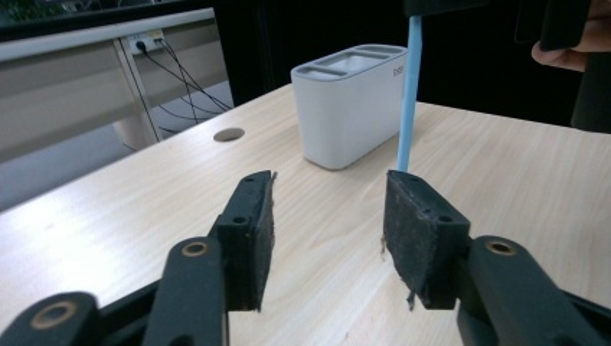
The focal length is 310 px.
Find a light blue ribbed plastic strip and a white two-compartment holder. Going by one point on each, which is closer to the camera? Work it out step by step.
Light blue ribbed plastic strip: pixel (414, 49), depth ≈ 16.9 cm
White two-compartment holder: pixel (349, 82), depth ≈ 31.6 cm
Compare the depths: 16.9 < 31.6
Closer to the camera: light blue ribbed plastic strip
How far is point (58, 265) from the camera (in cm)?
28.5
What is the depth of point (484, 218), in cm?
28.8
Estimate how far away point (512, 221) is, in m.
0.28
